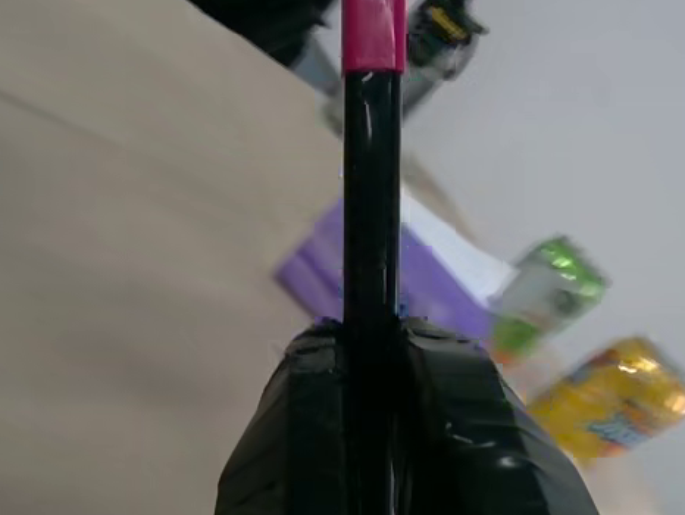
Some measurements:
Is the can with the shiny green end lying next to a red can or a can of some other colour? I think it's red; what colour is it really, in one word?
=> Yellow
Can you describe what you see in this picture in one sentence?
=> A black gripper and a dark rod with a pink end are in the foreground, with a blurry purple object, two drink cans and a dark-topped container on a pale surface behind them.
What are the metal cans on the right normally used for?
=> They are normally used to hold drinks.
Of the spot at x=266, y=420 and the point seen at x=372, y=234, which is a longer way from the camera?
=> The point seen at x=372, y=234
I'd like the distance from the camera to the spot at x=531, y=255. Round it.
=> Approximately 42 cm
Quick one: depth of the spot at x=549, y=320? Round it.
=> Approximately 41 cm
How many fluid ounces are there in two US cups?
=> 16 fluid ounces
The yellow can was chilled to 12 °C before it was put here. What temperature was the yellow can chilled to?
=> 12 °C
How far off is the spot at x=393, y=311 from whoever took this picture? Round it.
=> Approximately 9 cm
